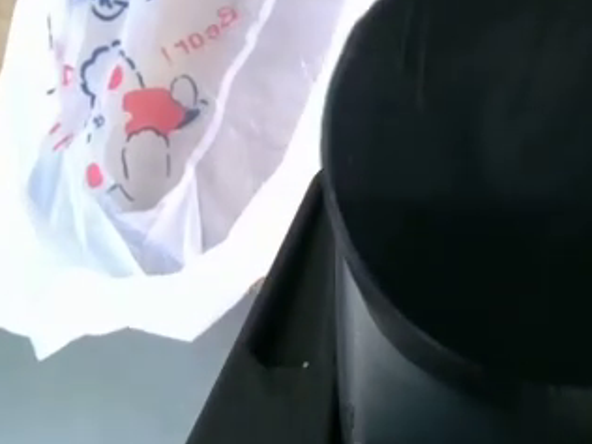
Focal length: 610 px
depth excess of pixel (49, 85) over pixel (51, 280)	5.7 cm.
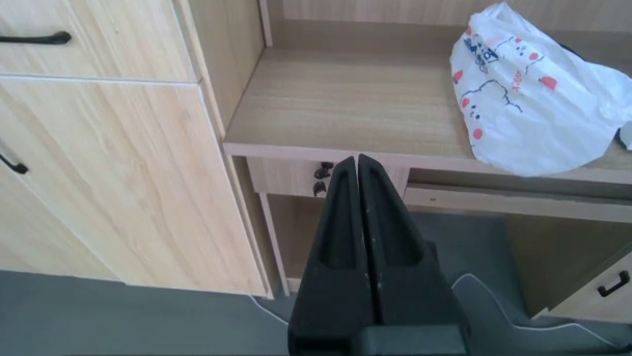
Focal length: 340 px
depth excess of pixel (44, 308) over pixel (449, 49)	20.6 cm.
